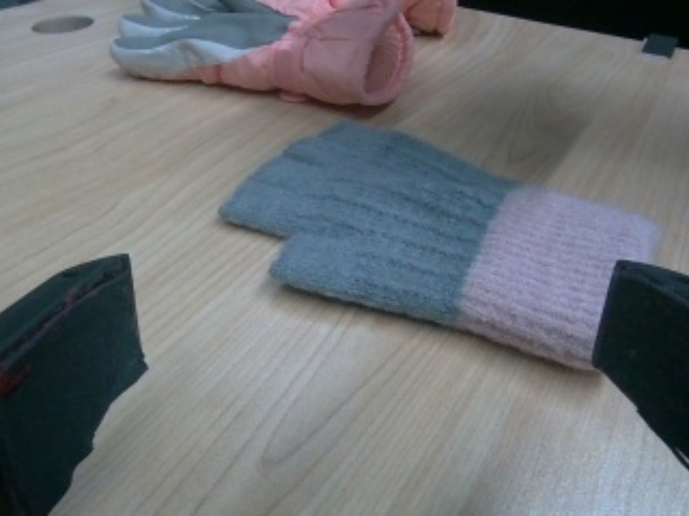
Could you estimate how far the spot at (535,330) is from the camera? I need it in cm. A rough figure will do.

14 centimetres

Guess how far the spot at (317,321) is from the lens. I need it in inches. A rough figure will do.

6 inches

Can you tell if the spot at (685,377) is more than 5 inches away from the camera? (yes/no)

No

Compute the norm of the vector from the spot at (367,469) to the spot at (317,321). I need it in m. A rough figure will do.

0.05 metres

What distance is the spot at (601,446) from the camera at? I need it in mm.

131 millimetres

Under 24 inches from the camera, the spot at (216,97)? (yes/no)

Yes

